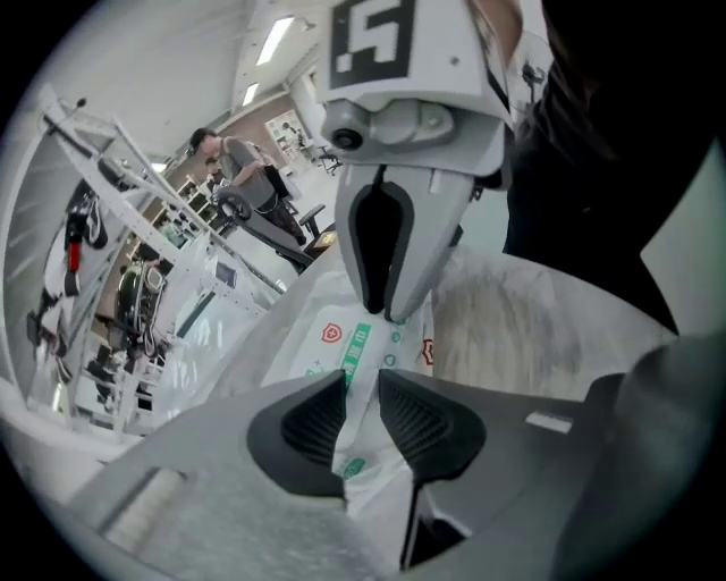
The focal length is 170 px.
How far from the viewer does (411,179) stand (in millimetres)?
80

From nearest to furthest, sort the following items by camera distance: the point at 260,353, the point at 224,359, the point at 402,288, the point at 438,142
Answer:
the point at 438,142, the point at 402,288, the point at 260,353, the point at 224,359

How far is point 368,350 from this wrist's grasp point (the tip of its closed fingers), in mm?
14

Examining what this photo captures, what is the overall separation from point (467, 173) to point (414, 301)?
76 mm

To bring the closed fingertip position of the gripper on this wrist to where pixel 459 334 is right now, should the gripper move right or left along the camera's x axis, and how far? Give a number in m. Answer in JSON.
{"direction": "right", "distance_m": 0.073}

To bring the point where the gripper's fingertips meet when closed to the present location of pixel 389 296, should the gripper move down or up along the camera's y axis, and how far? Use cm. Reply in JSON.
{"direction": "up", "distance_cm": 4.7}

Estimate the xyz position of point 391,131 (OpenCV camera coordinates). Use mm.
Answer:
(15, -76, 65)

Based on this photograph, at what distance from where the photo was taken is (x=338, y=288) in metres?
0.161

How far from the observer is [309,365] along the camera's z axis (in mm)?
130

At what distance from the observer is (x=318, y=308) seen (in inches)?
6.24

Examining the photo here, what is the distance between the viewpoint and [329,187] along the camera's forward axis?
122.86 inches

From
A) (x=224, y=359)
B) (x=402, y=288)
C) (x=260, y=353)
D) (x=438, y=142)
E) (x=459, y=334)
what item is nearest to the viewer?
(x=438, y=142)

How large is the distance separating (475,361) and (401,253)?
0.103 m

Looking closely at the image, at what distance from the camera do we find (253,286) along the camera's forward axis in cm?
102.6

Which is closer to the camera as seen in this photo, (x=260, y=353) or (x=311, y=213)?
(x=260, y=353)

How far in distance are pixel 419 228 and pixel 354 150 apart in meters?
0.059

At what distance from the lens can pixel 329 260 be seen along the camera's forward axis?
24.3 centimetres

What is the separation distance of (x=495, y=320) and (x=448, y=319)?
4.0 cm

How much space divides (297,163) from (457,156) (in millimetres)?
5941

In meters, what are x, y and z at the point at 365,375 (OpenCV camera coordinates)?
(0.003, 0.064, 0.116)

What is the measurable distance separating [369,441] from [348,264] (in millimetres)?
130

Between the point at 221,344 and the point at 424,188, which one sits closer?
the point at 424,188

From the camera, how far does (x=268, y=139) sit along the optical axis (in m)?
3.526

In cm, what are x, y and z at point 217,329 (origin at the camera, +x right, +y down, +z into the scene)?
(-91.7, 26.7, 88.0)

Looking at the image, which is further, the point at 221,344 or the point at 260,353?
the point at 221,344

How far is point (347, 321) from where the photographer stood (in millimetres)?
138

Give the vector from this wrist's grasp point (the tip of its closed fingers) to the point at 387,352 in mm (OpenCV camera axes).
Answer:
(11, -6, 9)
